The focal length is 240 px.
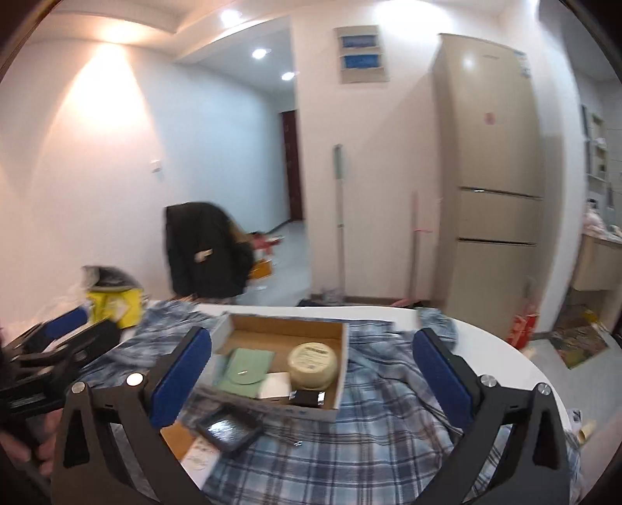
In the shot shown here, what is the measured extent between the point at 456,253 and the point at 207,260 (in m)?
1.459

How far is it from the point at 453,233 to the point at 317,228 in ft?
3.097

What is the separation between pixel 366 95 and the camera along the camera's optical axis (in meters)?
1.281

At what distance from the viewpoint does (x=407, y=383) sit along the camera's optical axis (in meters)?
0.299

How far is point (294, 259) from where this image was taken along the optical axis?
114.50 inches

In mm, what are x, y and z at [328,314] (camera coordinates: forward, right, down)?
(523, 42, 123)

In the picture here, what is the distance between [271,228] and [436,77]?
3382 millimetres

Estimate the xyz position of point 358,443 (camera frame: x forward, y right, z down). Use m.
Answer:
(0.229, 0.060, 0.230)

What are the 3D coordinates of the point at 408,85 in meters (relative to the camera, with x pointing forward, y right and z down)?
(1.162, 0.647, -1.144)

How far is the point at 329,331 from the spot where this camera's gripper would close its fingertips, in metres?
0.313

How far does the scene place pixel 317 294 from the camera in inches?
75.56

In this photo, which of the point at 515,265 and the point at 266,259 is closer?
the point at 515,265

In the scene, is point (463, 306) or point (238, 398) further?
point (463, 306)

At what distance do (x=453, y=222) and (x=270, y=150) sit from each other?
11.397 feet

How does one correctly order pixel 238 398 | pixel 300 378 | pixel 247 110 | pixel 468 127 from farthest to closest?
pixel 247 110 → pixel 468 127 → pixel 300 378 → pixel 238 398

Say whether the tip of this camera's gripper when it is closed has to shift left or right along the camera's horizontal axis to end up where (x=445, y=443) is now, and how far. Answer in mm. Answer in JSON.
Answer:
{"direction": "right", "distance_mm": 159}

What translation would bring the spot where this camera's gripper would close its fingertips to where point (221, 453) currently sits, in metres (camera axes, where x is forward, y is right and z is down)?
(0.074, -0.108, 0.199)

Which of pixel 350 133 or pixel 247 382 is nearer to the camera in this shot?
pixel 247 382

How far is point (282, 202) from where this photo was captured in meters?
4.366

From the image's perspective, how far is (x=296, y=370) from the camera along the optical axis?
0.312 metres

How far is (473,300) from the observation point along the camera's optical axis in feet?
3.530

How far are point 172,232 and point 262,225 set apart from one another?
235.4cm

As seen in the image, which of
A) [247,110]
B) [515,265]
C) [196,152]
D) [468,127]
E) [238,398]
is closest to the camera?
[238,398]

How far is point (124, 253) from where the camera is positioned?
146.1 centimetres

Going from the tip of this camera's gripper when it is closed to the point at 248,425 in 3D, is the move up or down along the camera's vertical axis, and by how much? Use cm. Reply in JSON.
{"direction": "down", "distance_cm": 18.1}

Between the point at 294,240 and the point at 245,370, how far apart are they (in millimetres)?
3285

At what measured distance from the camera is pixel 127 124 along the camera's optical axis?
1.258 m
